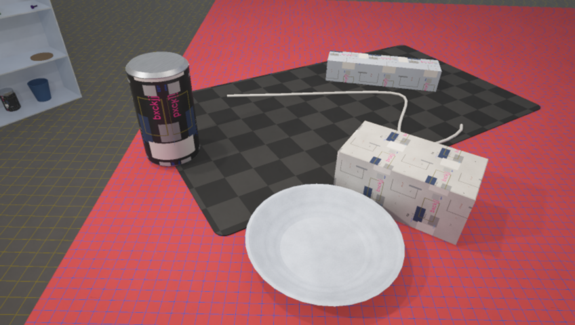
Quick one: how much further out is the point at column 188, row 83 than the box at column 411, row 178?
~0.059 m
Please report the distance between the lens and the point at column 130, row 133.
~1.632 m
Which has more distance from the camera: the point at column 344, row 209 or the point at column 39, row 161?
The point at column 39, row 161
dist the point at column 39, row 161 to the box at column 411, row 178?
~1.532 m
From the camera's point of view, is the can at column 164, row 107 more than 0.3 m away?
Yes
distance camera the point at column 140, row 126
~0.439 m
does the camera sit more than 1 m from the point at column 473, row 126
No
